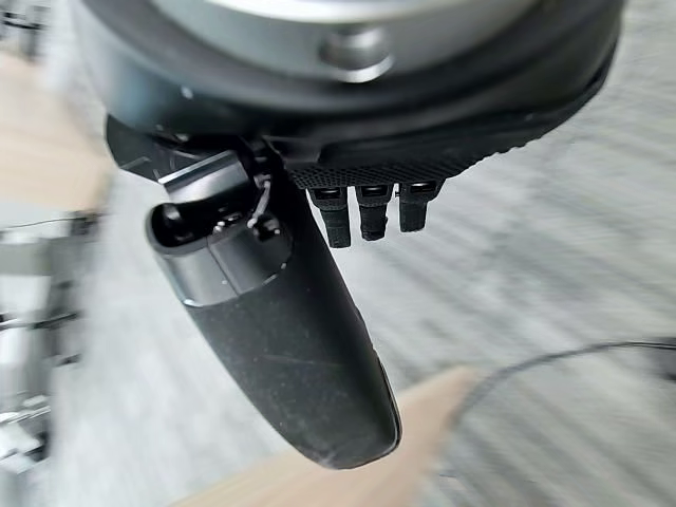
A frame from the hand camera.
Q: Determine whether point x=330, y=388 is positioned at a distance of less than 4 inches from the camera.
A: yes
Q: Okay, point x=521, y=221 versus point x=207, y=285: which one's closer to the camera?
A: point x=207, y=285
Q: how far is it point x=286, y=407 to point x=392, y=274
In inches, please.
A: 26.0 inches
Q: checking depth order, point x=286, y=407 or point x=392, y=274 nearer the camera?
A: point x=286, y=407
